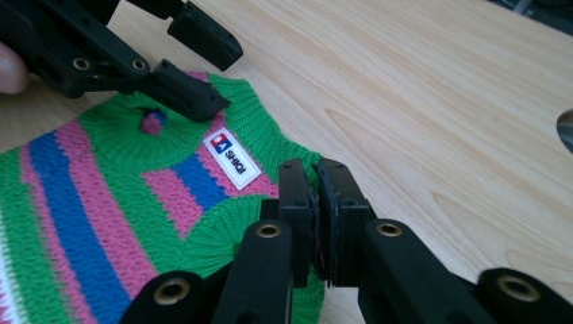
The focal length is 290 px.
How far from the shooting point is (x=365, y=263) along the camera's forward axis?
0.073 metres

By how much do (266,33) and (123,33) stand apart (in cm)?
11.2

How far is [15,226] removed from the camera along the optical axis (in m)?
0.139

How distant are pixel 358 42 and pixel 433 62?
5.3 centimetres

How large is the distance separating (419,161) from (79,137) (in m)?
0.190

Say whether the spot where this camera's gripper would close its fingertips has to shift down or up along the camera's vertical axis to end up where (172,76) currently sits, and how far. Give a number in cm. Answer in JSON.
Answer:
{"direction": "up", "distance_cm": 4.8}

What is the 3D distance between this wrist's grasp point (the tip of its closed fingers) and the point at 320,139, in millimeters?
61

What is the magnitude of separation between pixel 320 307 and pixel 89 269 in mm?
102

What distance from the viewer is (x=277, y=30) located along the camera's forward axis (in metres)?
0.224

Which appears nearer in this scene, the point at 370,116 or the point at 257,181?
the point at 257,181

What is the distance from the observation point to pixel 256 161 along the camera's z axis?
0.151 meters

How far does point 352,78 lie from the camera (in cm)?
19.5

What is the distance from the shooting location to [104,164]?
15.5 cm

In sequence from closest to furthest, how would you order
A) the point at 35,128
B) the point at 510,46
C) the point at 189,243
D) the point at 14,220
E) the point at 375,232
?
1. the point at 375,232
2. the point at 189,243
3. the point at 14,220
4. the point at 35,128
5. the point at 510,46

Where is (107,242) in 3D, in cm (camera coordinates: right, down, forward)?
(-7.7, 3.5, 12.6)

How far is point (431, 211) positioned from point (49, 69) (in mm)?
184

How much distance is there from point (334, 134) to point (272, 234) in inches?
4.44

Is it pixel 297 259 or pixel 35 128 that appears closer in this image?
pixel 297 259

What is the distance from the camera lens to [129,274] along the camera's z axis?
0.110 meters

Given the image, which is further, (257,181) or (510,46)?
(510,46)

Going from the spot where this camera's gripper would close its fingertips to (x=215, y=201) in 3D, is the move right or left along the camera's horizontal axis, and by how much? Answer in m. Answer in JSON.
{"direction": "left", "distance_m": 0.042}

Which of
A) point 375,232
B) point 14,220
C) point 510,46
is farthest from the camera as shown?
point 510,46

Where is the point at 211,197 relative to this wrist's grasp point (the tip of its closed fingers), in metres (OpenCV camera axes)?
(-0.045, 0.011, 0.031)

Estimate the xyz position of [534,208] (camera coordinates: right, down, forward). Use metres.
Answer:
(0.124, 0.023, 0.145)

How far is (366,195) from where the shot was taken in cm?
15.1

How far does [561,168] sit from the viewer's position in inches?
6.16

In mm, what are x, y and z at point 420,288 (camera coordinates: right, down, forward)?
(24, 22, 51)
